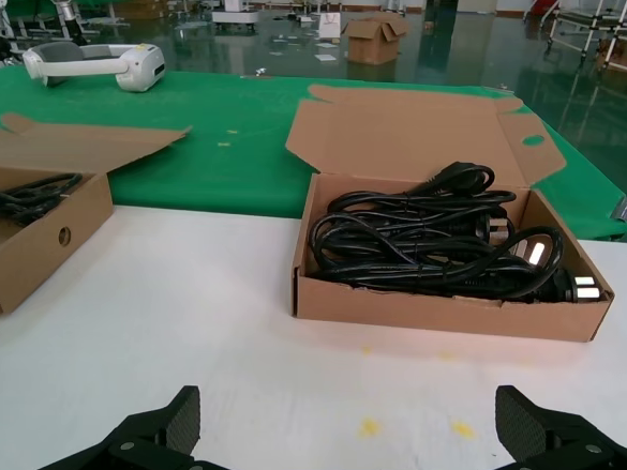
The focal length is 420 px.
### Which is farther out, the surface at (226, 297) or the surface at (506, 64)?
the surface at (506, 64)

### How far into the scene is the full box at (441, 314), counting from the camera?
32.5 centimetres

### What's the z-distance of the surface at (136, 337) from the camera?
33.1 centimetres

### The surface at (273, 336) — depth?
33.3 centimetres

